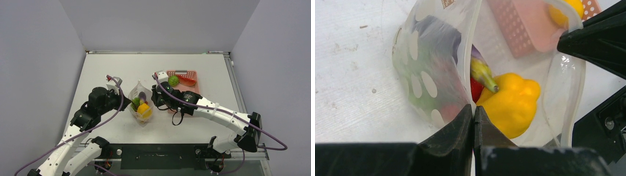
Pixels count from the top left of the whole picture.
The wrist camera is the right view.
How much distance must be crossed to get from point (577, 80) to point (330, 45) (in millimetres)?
354

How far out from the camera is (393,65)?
1.117ft

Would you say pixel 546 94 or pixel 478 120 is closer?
pixel 478 120

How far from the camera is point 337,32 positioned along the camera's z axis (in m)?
0.332

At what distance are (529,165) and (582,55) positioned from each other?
17.5cm

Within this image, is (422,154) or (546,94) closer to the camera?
(422,154)

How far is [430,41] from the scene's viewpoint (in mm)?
174

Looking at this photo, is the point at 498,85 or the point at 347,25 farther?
the point at 347,25

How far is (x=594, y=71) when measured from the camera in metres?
0.496

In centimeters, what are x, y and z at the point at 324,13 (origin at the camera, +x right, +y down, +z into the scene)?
(-23.1, -11.8, 33.1)

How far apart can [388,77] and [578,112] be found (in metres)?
0.415

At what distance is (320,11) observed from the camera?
32.9cm

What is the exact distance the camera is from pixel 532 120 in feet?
0.698

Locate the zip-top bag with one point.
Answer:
(425, 78)

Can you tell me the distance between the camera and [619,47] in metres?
0.152

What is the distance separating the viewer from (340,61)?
0.327m

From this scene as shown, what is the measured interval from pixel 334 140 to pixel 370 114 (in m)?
0.059

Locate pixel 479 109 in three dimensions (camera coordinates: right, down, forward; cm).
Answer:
(0.6, 1.4, 13.1)
